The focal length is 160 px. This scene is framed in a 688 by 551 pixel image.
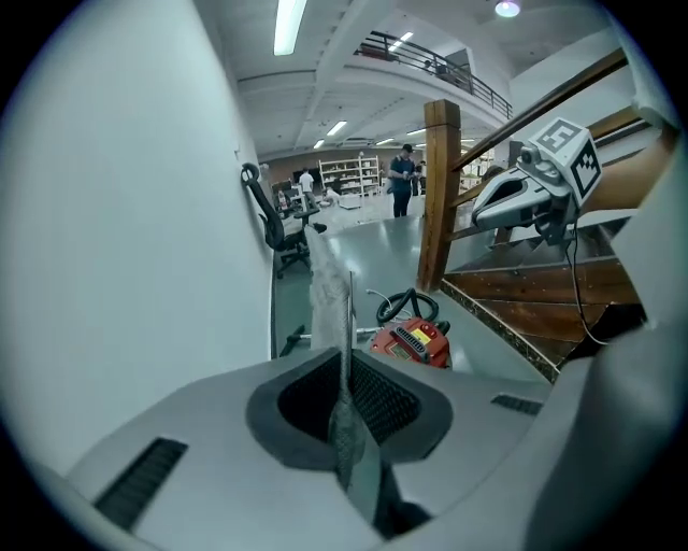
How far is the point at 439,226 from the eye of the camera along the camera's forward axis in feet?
3.06

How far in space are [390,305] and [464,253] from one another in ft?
4.46

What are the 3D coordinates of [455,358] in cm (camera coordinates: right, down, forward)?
(64.6, 51.4, 76.1)

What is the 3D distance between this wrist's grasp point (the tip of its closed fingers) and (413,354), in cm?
41.1

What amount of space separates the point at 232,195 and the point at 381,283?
1.36 metres

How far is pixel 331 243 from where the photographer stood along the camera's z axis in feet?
7.63

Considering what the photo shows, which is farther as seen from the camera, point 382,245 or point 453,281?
point 382,245

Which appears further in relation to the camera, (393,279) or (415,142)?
(415,142)

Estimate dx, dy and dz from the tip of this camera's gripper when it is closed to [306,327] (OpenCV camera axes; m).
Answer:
(-0.274, 0.357, 0.997)

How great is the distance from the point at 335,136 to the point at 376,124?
1.31 metres

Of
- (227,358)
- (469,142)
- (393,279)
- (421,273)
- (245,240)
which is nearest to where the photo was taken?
(227,358)

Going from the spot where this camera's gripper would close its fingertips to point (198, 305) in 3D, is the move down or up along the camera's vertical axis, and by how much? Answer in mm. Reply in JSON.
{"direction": "down", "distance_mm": 48}

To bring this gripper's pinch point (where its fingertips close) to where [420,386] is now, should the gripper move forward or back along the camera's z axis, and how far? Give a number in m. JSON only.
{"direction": "back", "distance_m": 0.057}

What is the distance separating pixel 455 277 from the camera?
107.2cm

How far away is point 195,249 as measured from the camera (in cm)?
42.0

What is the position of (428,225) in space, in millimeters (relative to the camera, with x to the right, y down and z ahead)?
(575, -308, 1008)

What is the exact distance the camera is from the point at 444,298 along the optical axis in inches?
45.71

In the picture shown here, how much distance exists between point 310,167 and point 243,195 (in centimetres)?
465.7

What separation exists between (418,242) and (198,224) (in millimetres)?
2244

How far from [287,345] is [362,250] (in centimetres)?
146.5

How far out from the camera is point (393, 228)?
259.8 cm

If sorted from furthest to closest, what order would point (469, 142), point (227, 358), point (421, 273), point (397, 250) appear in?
1. point (469, 142)
2. point (397, 250)
3. point (421, 273)
4. point (227, 358)

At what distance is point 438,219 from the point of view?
0.92 m

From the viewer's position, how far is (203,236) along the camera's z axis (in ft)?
1.60

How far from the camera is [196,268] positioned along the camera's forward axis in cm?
40.8

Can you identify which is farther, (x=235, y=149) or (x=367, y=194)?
(x=367, y=194)

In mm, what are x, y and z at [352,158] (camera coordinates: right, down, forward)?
(279, -3861, 4927)
